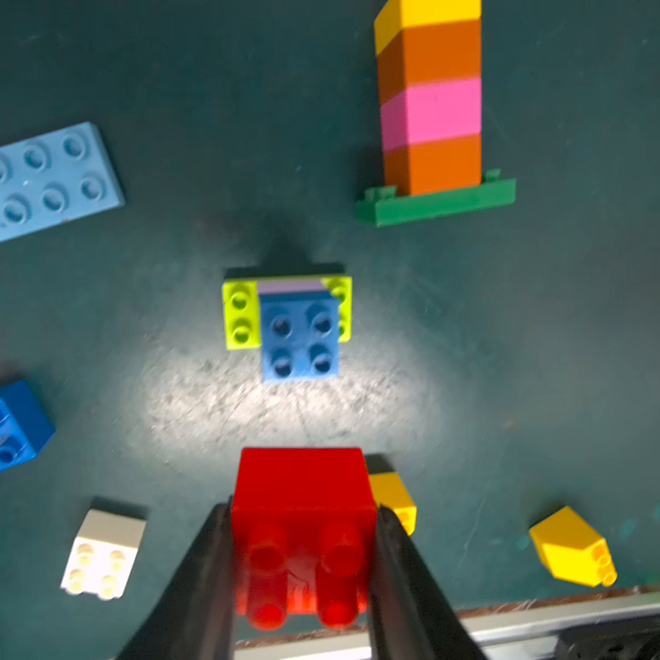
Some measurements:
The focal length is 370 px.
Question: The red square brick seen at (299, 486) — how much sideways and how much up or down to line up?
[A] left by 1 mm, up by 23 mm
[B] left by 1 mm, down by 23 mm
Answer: [A] left by 1 mm, up by 23 mm

